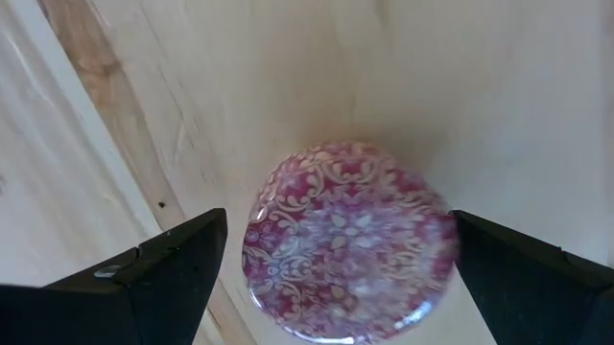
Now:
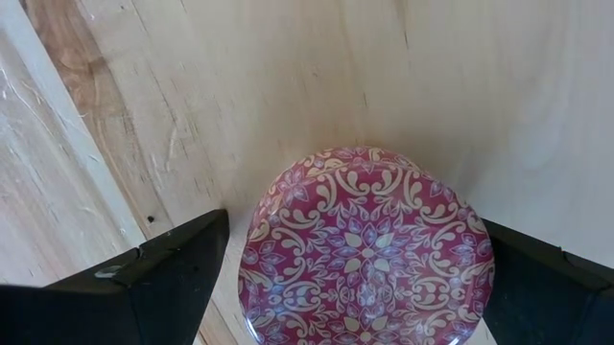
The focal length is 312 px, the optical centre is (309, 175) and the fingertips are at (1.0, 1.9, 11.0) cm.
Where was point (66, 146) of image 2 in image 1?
[86, 140]
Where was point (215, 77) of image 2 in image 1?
[218, 79]
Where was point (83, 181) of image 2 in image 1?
[101, 172]
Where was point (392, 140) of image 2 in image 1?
[378, 134]
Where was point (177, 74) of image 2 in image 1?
[184, 76]
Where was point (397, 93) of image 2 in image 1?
[380, 92]
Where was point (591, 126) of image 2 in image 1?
[551, 121]
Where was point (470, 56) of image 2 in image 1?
[445, 57]
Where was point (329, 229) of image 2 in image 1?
[318, 212]
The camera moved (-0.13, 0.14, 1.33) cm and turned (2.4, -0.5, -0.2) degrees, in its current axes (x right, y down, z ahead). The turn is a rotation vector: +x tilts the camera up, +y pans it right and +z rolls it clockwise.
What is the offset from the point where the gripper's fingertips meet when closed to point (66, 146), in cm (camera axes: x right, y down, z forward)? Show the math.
Same point in image 1: (86, 140)
Lens distortion: small
With the camera's turn undone = (86, 140) rotated by (-2.4, 0.5, 0.2) degrees = (91, 153)
Disparity in x = 91 - 66 = 25 px
Pixels from centre = 91 - 309 = -218 px
Depth = (focal length * move right - pixels from centre * move ahead) / disparity = (312 * (-0.13) - (-218) * 1.33) / 25 = (-40.56 - (-289.94)) / 25 = 249.38 / 25 = 10.0 cm
Right of the camera ~ -7.9 cm
Down from the camera ~ -1.0 cm
Offset = (right, down, depth) - fingertips = (-7.9, -1.0, 10.0) - (1.0, 1.9, 11.0) = (-8.9, -2.9, -1.0) cm
Between the fingers? no
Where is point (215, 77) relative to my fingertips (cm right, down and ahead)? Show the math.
Same point in image 1: (218, 79)
Lens distortion: small
With the camera's turn undone = (218, 79) rotated by (-2.4, 0.5, 0.2) degrees = (222, 93)
Disparity in y = 93 - 77 = 16 px
Pixels from centre = 93 - 175 = -82 px
Depth = (focal length * move down - pixels from centre * move ahead) / disparity = (312 * 0.14 - (-82) * 1.33) / 16 = (43.68 - (-109.06)) / 16 = 152.74 / 16 = 9.5 cm
Right of the camera = (x - centre x) * depth / focal length = (215 - 309) * 9.5 / 312 = -2.9 cm
Down from the camera = (y - centre y) * depth / focal length = (77 - 175) * 9.5 / 312 = -3.0 cm
Offset = (right, down, depth) - fingertips = (-2.9, -3.0, 9.5) - (1.0, 1.9, 11.0) = (-3.9, -4.9, -1.5) cm
Between the fingers? no
